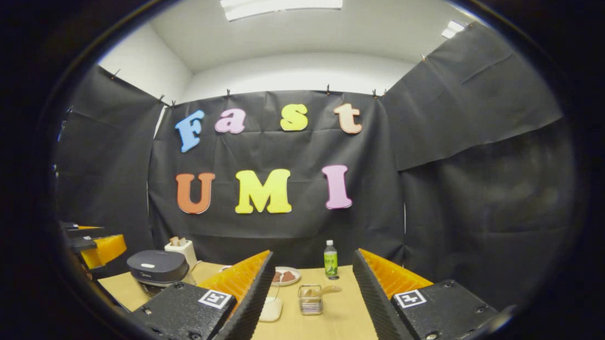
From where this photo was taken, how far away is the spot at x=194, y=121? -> The depth of the spot at x=194, y=121 is 122.3 centimeters.
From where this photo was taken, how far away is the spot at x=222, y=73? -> The depth of the spot at x=222, y=73 is 188.0 centimeters.
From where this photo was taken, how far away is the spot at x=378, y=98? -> The depth of the spot at x=378, y=98 is 135.0 centimeters.
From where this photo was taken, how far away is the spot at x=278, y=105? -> The depth of the spot at x=278, y=105 is 132.3 centimeters.
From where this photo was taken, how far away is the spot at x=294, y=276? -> The depth of the spot at x=294, y=276 is 69.3 centimeters.
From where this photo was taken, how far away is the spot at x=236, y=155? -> The depth of the spot at x=236, y=155 is 116.3 centimeters.
